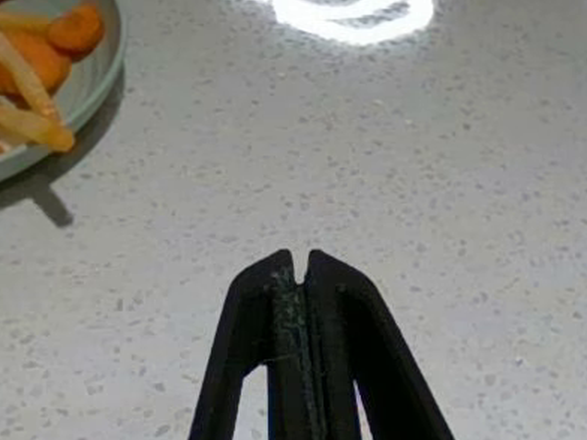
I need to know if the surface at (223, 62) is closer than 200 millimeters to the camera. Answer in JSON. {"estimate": false}
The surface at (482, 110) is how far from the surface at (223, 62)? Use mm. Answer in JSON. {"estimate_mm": 118}
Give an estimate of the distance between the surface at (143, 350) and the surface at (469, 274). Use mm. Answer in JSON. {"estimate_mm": 126}
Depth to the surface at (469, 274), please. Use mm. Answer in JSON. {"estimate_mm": 372}
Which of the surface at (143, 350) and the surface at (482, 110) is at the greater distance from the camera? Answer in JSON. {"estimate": "surface at (482, 110)"}
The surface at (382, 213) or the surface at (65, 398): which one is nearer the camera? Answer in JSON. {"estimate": "surface at (65, 398)"}
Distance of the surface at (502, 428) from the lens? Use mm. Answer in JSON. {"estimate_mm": 320}
